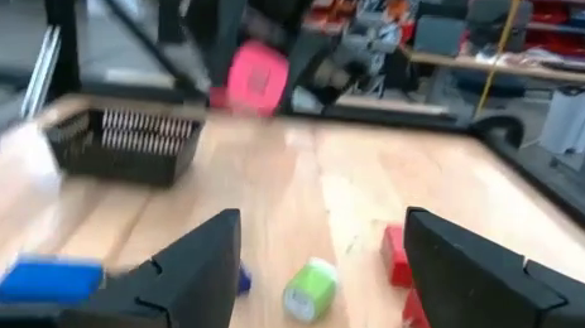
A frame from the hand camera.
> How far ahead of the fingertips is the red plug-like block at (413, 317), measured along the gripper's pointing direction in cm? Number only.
14.2
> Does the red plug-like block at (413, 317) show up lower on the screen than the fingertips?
yes
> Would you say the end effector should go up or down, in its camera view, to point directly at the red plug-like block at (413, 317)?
down
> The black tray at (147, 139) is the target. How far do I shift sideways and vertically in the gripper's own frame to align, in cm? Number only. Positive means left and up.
[18.4, -10.7]
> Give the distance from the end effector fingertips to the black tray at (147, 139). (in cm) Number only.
44.9
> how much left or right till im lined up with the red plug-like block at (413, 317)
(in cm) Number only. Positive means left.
-8.5
